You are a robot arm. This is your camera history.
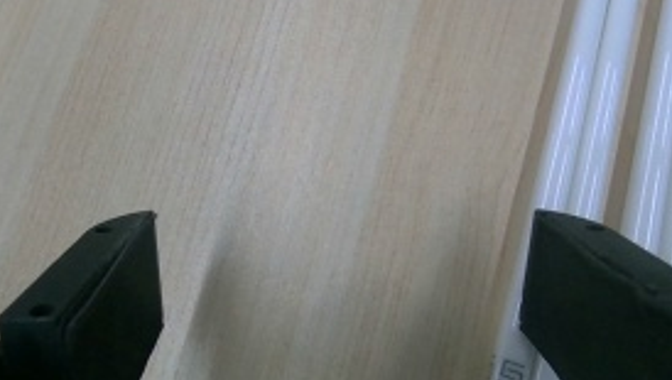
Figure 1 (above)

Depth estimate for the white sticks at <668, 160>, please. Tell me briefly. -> 12.1 centimetres.
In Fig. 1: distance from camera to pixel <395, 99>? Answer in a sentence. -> The camera is 12.9 centimetres from pixel <395, 99>.
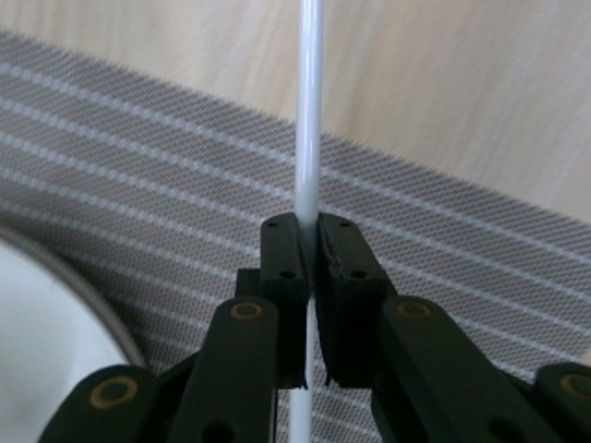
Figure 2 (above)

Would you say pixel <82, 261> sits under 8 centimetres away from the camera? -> No.
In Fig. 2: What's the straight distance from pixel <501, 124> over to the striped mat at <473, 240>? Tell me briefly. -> ~4.2 centimetres
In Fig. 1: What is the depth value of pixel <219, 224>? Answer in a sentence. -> It's 12.3 centimetres away.
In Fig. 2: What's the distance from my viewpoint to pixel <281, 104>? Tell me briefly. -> Approximately 14.2 centimetres.
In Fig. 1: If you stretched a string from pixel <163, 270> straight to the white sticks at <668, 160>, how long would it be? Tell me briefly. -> Somewhere around 11.6 centimetres.
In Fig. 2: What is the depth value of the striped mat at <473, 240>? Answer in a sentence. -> It's 15.2 centimetres away.
